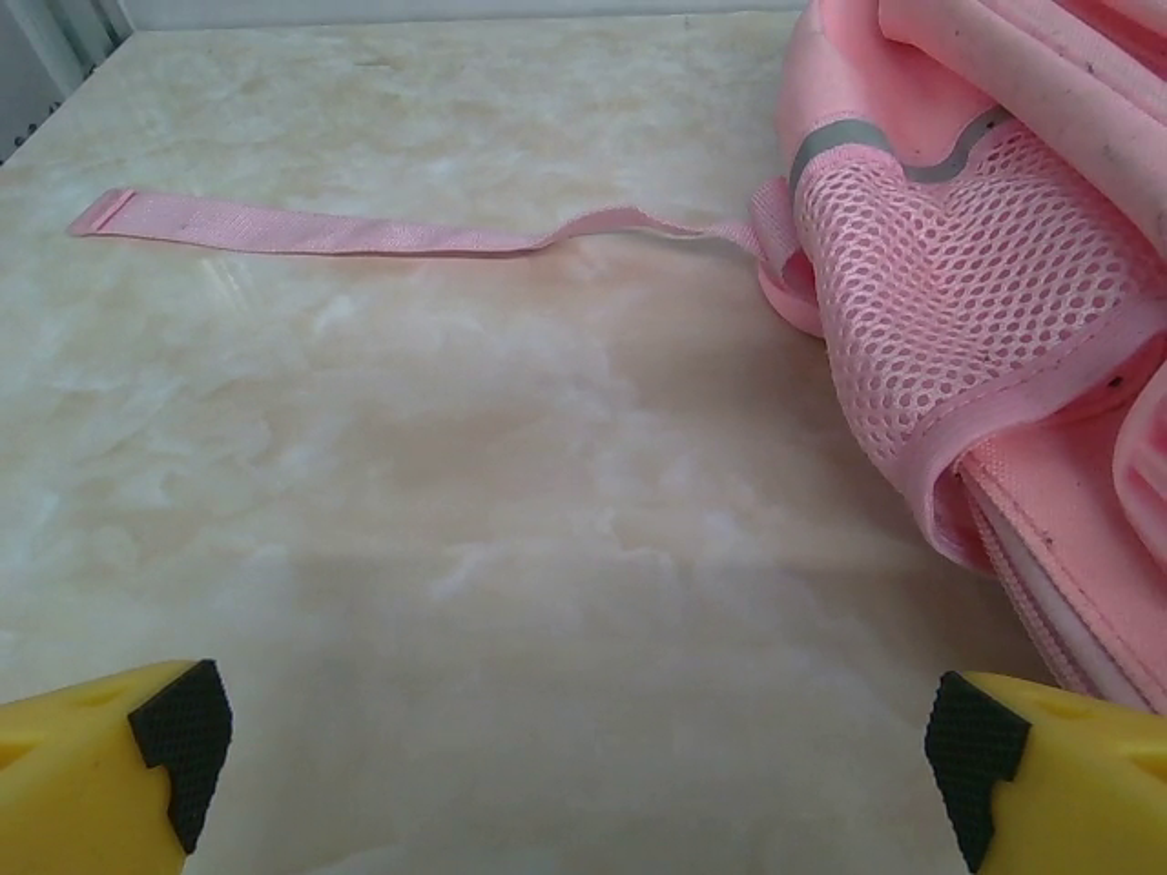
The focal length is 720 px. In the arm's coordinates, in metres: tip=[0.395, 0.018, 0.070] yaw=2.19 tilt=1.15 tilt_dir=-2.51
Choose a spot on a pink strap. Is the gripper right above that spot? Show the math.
Pink strap: at (123, 210)
Spot straight below the gripper: (584, 811)
Offset right in the image ≈ -0.178 m
Offset up in the image ≈ 0.212 m
Image right, in the arm's axes = (cos(yaw), sin(yaw)) = (cos(2.19), sin(2.19)) = (-0.580, 0.814)
Image up, in the arm's axes = (-sin(yaw), cos(yaw)) = (-0.814, -0.580)
Move = offset right · image right + offset up · image up = -0.178 · (-0.580, 0.814) + 0.212 · (-0.814, -0.580) = (-0.069, -0.268) m
New position = tip + move = (0.395, 0.018) + (-0.069, -0.268) = (0.326, -0.250) m
Distance to move = √((-0.069)² + (-0.268)²) = 0.277 m
Lined up (within 0.02 m)? 0.277 ≥ 0.02, so no
